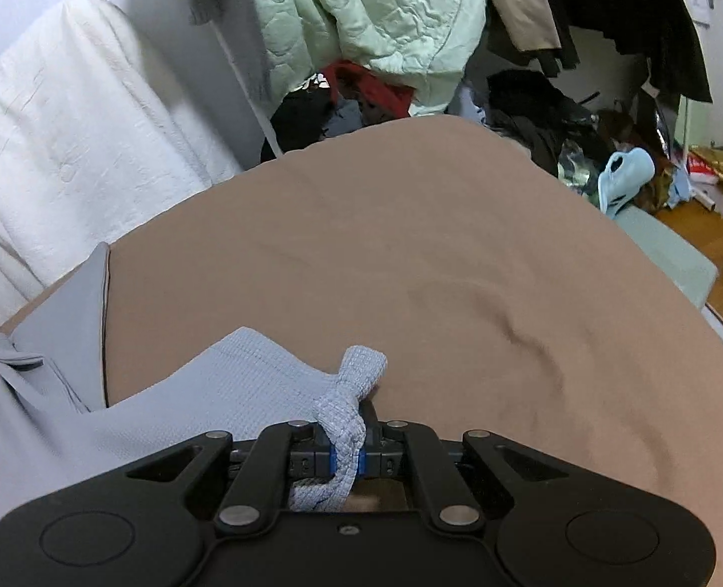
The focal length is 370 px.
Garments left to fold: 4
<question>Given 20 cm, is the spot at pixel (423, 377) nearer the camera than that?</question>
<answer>Yep</answer>
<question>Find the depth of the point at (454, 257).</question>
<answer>Roughly 21.8 cm from the viewpoint.</answer>
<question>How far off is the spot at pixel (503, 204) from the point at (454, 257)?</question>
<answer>Roughly 6.3 cm in a straight line.</answer>
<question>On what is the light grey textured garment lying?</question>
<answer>On the brown fabric-covered surface</answer>
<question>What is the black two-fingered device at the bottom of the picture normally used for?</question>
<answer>Gripping and holding objects</answer>
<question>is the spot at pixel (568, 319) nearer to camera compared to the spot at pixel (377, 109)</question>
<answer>Yep</answer>
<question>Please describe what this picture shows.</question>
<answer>A black gripper pinches a light grey textured garment above a brown fabric-covered surface, with hanging clothes and assorted clutter in the background.</answer>
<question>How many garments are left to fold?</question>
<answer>4 garments</answer>
